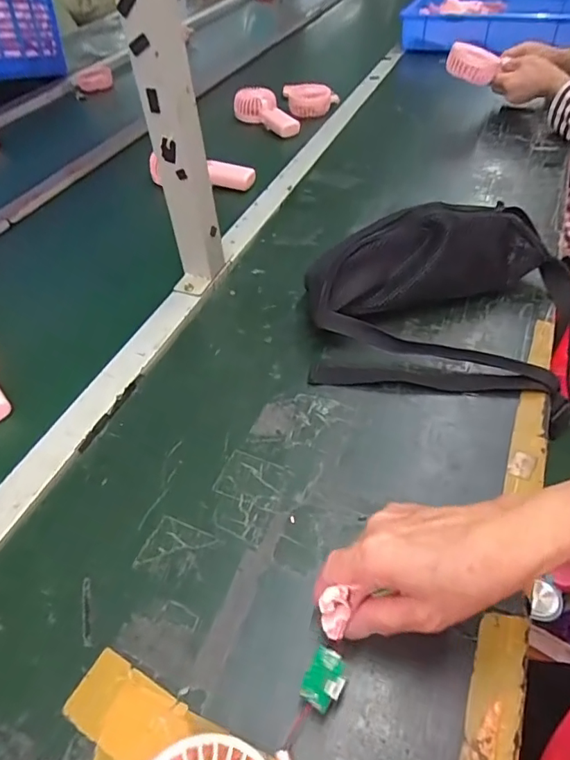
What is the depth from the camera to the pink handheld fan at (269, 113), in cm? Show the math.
Edges: (234, 99), (300, 125)
Actual span across the line of sight ~ 13.8 cm
Span in the image = sqrt((300 - 234)**2 + (125 - 99)**2) = 71 px
Focal length ~ 500 px
Depth = focal length * actual span / span in the image = 500 * 13.8 / 71 = 97.2 cm
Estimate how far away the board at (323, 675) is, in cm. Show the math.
Edges: (339, 653), (312, 707)
Actual span across the line of sight ~ 3.6 cm
Span in the image = sqrt((339 - 312)**2 + (707 - 653)**2) = 60 px
Depth = focal length * actual span / span in the image = 500 * 3.6 / 60 = 30.0 cm
